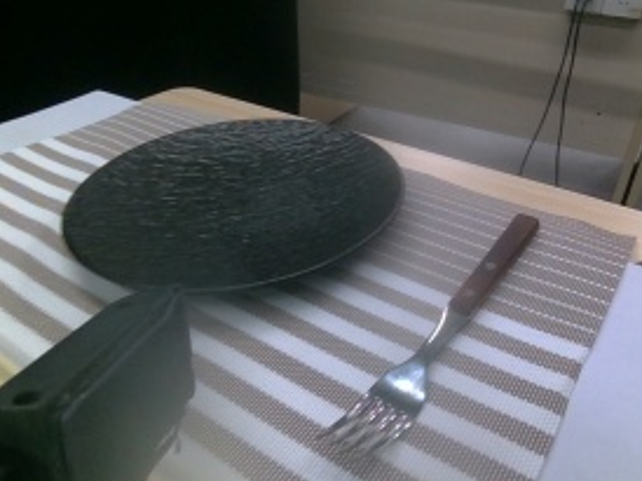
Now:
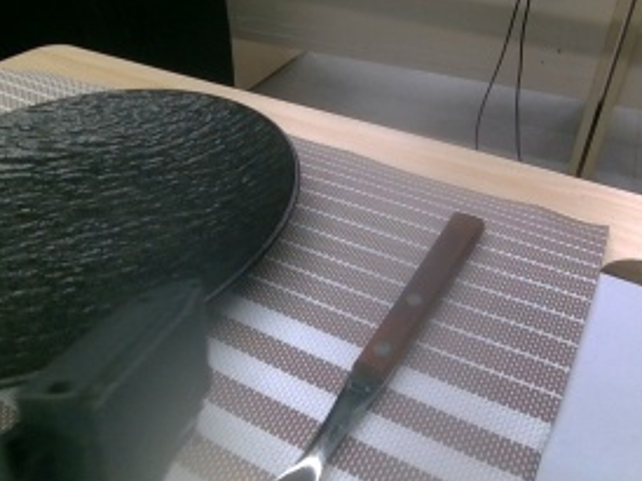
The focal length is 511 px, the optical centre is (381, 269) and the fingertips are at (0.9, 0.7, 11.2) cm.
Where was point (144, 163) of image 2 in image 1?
[281, 170]
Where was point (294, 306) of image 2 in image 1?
[401, 268]
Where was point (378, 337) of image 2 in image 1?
[465, 286]
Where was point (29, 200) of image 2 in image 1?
[202, 191]
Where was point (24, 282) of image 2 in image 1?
[211, 241]
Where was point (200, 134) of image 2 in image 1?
[322, 152]
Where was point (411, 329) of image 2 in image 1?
[488, 284]
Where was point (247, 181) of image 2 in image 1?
[361, 185]
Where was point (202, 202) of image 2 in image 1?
[329, 198]
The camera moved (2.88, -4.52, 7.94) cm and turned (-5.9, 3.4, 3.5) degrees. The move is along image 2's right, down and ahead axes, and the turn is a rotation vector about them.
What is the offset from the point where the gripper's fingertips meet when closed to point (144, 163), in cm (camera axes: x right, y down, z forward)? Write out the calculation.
Match in image 1: (281, 170)
Lens distortion: small
Corrected for the turn = (281, 170) rotated by (5.9, -3.4, -3.5) degrees = (238, 120)
Shift in x = 238 - 144 = 94 px
Pixels from centre = 238 - 381 = -143 px
Depth = (focal length × move right - pixels from centre × move ahead) / shift = (511 × 2.88 - (-143) × 7.94) / 94 = (1471.68 - (-1135.42)) / 94 = 2607.1 / 94 = 27.7 cm
Right of the camera = (x - centre x) × depth / focal length = (144 - 381) × 27.7 / 511 = -12.8 cm
Down from the camera = (y - centre y) × depth / focal length = (163 - 269) × 27.7 / 511 = -5.7 cm
Offset = (right, down, depth) - fingertips = (-12.8, -5.7, 27.7) - (0.9, 0.7, 11.2) = (-13.7, -6.4, 16.5) cm
Between the fingers? no
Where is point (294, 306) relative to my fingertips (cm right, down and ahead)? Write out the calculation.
Match in image 1: (401, 268)
Lens distortion: small
Corrected for the turn = (401, 268) rotated by (5.9, -3.4, -3.5) degrees = (369, 215)
Shift in y = 215 - 306 = -91 px
Pixels from centre = 215 - 269 = -54 px
Depth = (focal length × move down - pixels from centre × move ahead) / shift = (511 × (-4.52) - (-54) × 7.94) / (-91) = (-2309.72 - (-428.76)) / (-91) = -1880.96 / (-91) = 20.7 cm
Right of the camera = (x - centre x) × depth / focal length = (294 - 381) × 20.7 / 511 = -3.5 cm
Down from the camera = (y - centre y) × depth / focal length = (306 - 269) × 20.7 / 511 = 1.5 cm
Offset = (right, down, depth) - fingertips = (-3.5, 1.5, 20.7) - (0.9, 0.7, 11.2) = (-4.4, 0.8, 9.5) cm
Between the fingers? no
